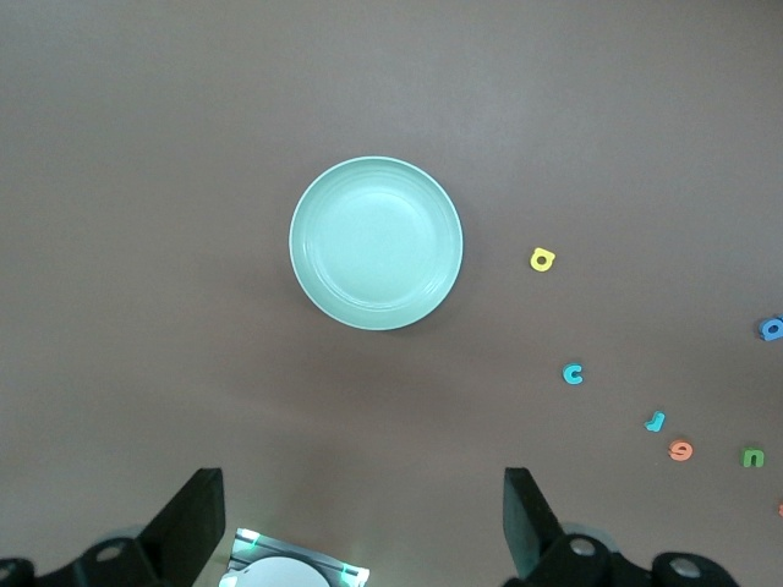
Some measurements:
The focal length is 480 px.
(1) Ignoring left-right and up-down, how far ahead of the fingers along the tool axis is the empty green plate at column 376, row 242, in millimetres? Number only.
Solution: 401
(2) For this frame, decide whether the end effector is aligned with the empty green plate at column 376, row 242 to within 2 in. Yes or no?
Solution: no
